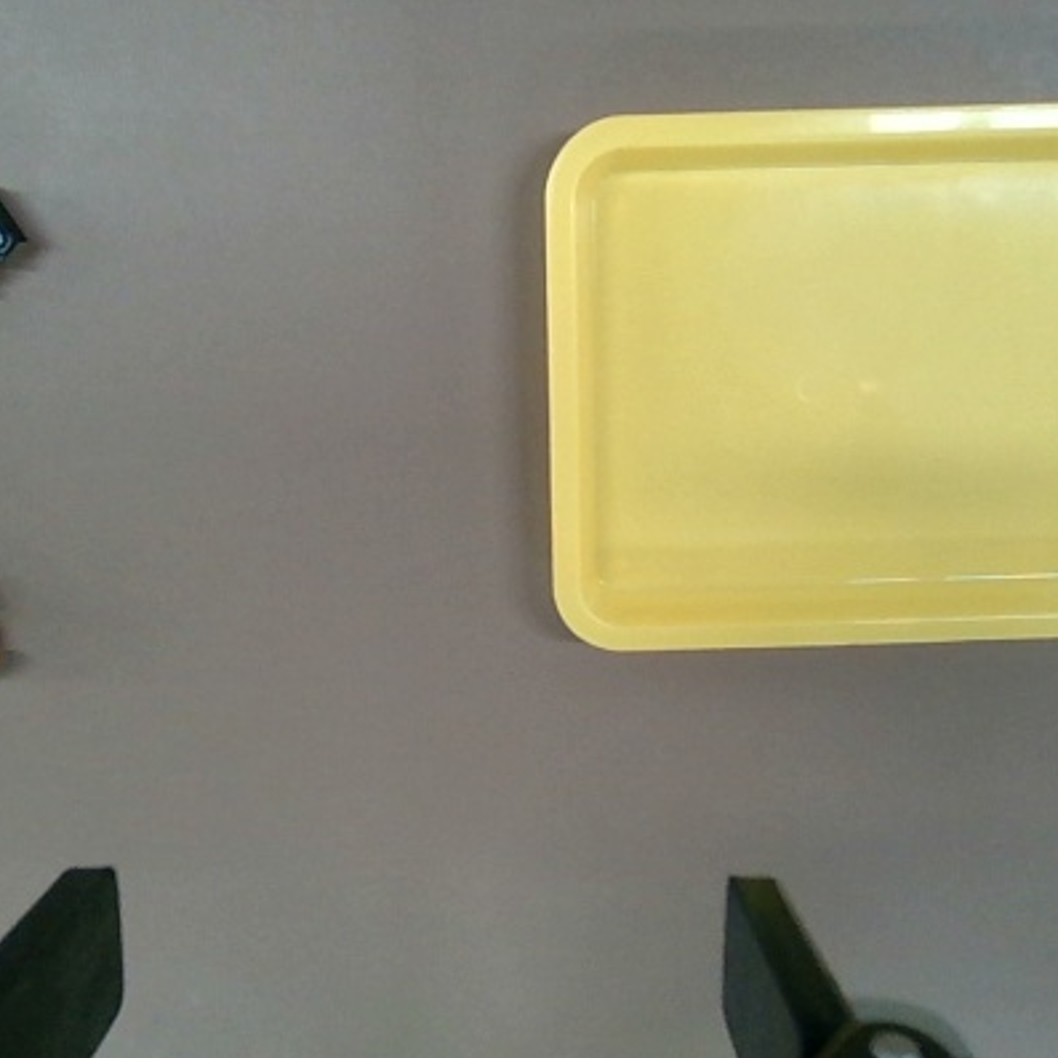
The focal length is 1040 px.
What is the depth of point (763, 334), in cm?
52.4
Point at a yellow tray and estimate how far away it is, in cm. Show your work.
Position in the image: (894, 614)
Edges: (896, 110), (912, 640)
Apparent size = √((912 - 896)² + (640 - 110)²) = 530 px
Real size ≈ 26.3 cm
Depth = focal length · real size / apparent size = 1040 · 26.3 / 530 = 51.6 cm
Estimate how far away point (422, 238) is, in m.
0.514
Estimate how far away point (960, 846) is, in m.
0.604
